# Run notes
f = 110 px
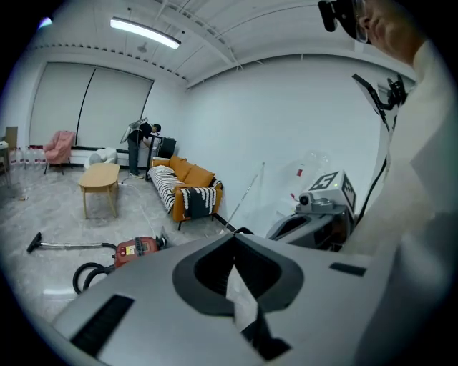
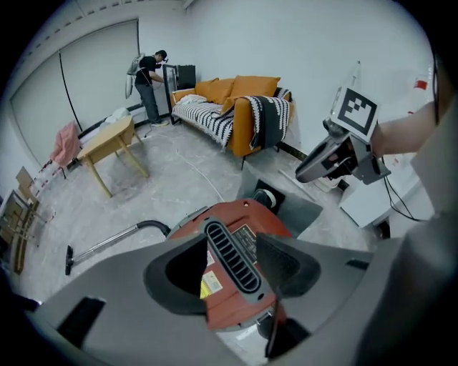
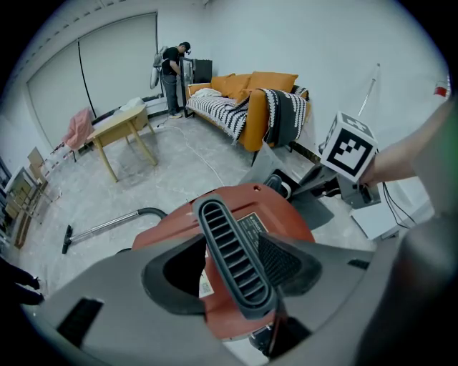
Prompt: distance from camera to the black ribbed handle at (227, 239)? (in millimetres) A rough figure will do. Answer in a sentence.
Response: In camera coordinates, the black ribbed handle at (227, 239) has a depth of 105 mm.

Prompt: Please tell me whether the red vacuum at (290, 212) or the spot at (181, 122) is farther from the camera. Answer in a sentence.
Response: Between the red vacuum at (290, 212) and the spot at (181, 122), the one lying at greater depth is the spot at (181, 122).

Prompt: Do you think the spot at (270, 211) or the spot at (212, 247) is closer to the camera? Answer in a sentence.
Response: Checking the spot at (270, 211) against the spot at (212, 247), the one with less depth is the spot at (212, 247).

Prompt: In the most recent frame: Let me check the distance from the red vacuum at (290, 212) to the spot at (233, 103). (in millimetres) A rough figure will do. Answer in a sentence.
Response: The vector from the red vacuum at (290, 212) to the spot at (233, 103) has a length of 915 mm.

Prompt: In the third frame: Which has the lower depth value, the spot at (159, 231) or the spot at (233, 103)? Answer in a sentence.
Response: Comparing the spot at (159, 231) and the spot at (233, 103), the smaller distance from the camera belongs to the spot at (159, 231).

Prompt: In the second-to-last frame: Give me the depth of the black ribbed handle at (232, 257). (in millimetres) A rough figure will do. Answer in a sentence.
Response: In camera coordinates, the black ribbed handle at (232, 257) has a depth of 117 mm.

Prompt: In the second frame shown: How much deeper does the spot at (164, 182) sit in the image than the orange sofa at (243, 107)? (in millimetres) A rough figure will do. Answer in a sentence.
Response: Compared with the orange sofa at (243, 107), the spot at (164, 182) is farther from the lens by 270 mm.

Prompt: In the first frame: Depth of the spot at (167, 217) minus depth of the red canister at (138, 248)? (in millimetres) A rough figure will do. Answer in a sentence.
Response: The spot at (167, 217) sits deeper in the scene than the red canister at (138, 248), by 940 mm.

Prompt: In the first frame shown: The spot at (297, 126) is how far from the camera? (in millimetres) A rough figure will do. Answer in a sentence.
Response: From the lens, the spot at (297, 126) is about 982 mm away.

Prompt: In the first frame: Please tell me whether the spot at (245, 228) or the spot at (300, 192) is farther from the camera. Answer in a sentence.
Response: Between the spot at (245, 228) and the spot at (300, 192), the object deeper in the scene is the spot at (245, 228).

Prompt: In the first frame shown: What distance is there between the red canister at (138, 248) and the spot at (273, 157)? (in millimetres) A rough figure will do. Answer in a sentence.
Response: Measured point to point, the red canister at (138, 248) and the spot at (273, 157) are 1390 mm apart.

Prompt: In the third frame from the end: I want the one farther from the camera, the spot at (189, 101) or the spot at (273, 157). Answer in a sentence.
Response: Of the pair the spot at (189, 101) and the spot at (273, 157), the one farther out is the spot at (189, 101).

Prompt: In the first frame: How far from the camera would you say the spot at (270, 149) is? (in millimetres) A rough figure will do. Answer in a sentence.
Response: The z-distance from the camera to the spot at (270, 149) is 1189 mm.

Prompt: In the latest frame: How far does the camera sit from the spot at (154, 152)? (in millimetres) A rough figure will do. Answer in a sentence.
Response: The spot at (154, 152) appears at a camera distance of 984 mm.

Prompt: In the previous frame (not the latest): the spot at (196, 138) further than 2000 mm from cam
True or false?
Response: false

